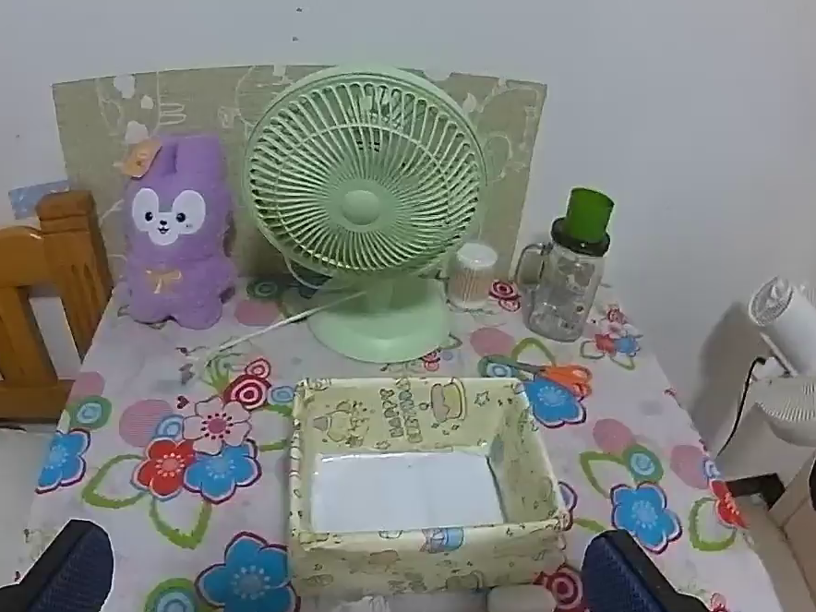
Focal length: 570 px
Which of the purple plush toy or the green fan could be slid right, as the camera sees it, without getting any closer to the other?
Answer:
the green fan
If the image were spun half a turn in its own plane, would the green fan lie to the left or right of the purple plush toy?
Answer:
left
